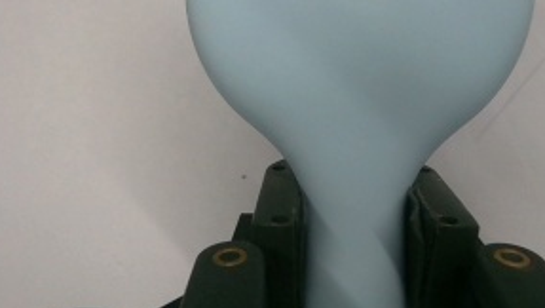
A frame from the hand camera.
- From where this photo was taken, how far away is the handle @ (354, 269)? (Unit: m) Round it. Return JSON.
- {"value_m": 0.08}
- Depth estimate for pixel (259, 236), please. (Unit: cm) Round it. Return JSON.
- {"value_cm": 8}
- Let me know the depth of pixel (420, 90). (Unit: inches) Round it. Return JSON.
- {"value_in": 3}
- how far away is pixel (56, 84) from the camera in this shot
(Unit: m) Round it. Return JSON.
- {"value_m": 0.20}
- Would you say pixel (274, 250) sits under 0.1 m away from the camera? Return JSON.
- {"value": true}
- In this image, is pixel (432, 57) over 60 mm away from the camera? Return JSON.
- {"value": true}
